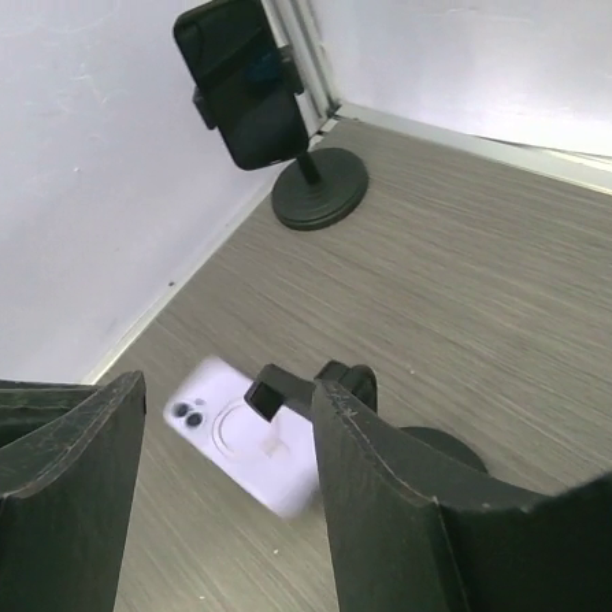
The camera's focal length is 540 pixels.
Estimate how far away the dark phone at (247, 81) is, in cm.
44.5
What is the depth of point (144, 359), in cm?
60.1
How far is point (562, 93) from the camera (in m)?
0.479
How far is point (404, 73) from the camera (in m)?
0.594
